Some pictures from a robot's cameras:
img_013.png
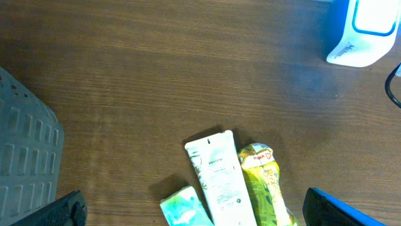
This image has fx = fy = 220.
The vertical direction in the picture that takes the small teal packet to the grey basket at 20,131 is up.
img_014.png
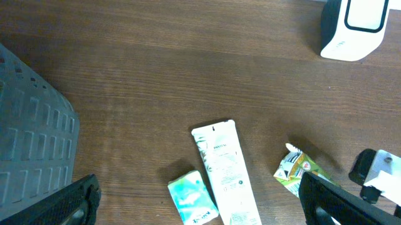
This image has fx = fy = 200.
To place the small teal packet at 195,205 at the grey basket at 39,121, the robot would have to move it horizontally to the left in the image.
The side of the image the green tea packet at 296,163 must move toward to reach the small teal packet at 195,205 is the left.
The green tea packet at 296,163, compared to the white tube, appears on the right side in the image.
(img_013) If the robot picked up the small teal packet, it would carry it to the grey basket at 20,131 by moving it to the left in the frame.
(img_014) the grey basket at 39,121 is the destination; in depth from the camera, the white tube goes closer
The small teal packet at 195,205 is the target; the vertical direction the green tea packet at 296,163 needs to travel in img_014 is down.
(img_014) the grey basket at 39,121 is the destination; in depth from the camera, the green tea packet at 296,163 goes closer
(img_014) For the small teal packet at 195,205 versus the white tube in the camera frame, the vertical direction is down.
